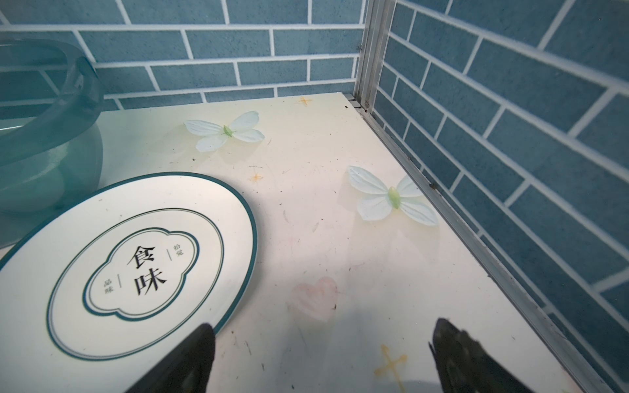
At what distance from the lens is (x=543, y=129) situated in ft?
0.697

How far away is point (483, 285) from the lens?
0.662 feet

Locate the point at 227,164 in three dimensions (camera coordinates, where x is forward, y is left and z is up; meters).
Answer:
(0.275, 0.112, 0.044)

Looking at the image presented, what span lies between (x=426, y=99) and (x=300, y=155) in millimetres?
216

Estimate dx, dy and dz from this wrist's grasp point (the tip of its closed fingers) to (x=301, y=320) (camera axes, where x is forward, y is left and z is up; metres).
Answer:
(0.074, 0.012, -0.033)

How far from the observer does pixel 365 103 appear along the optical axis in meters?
0.456

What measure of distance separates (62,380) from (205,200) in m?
0.145

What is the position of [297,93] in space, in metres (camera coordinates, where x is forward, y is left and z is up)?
(0.424, 0.037, 0.196)

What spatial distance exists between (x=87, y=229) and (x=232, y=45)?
0.986ft

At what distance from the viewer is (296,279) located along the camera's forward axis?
0.617 feet

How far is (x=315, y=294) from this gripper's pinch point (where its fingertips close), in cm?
8.9

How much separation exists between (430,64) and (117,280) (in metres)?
0.435

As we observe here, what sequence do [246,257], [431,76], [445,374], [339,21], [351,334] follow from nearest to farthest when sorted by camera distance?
[445,374] → [351,334] → [246,257] → [431,76] → [339,21]

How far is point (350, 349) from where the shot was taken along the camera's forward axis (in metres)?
0.159

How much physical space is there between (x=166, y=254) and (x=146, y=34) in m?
0.309

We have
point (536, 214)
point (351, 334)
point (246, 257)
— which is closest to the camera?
point (351, 334)

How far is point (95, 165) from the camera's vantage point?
22.5 cm

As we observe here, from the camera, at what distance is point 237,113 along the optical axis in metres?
0.354

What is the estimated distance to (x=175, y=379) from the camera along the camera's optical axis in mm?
71

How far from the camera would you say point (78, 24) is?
0.290m

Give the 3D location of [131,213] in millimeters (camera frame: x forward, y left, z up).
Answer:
(215, 181, -9)

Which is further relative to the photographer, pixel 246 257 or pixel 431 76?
pixel 431 76

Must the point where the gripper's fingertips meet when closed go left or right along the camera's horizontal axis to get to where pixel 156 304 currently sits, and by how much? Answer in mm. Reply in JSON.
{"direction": "left", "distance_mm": 121}

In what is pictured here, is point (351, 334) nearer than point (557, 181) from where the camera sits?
Yes

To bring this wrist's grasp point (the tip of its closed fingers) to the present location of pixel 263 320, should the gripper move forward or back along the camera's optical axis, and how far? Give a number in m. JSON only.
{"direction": "forward", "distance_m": 0.071}

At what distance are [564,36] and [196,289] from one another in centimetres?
36.5

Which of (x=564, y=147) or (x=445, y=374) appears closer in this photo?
(x=445, y=374)
